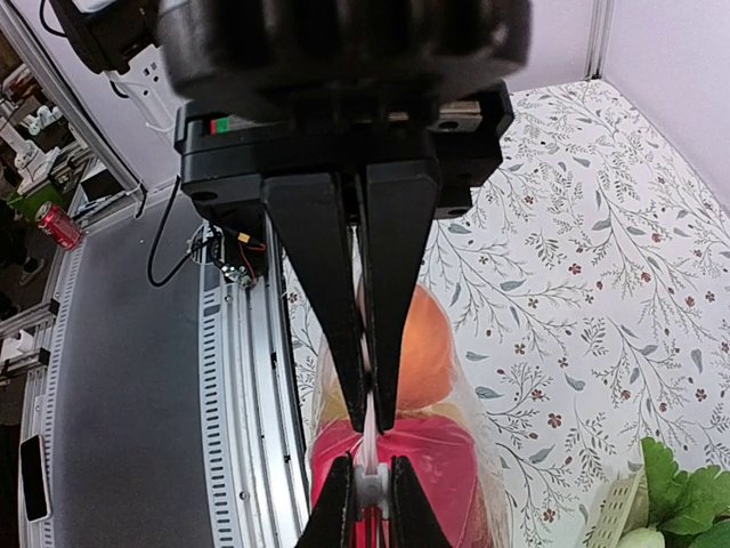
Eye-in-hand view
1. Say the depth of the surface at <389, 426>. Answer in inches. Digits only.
4.4
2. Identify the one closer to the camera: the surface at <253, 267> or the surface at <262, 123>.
surface at <262, 123>
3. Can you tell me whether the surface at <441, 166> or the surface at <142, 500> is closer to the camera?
surface at <441, 166>
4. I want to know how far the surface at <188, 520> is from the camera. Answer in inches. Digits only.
14.9
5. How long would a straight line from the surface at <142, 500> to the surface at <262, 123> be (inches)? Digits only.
21.0
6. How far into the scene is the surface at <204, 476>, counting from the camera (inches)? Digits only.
16.1
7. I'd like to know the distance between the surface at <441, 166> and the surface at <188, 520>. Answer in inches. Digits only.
19.4
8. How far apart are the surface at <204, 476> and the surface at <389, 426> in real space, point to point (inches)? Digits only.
16.3
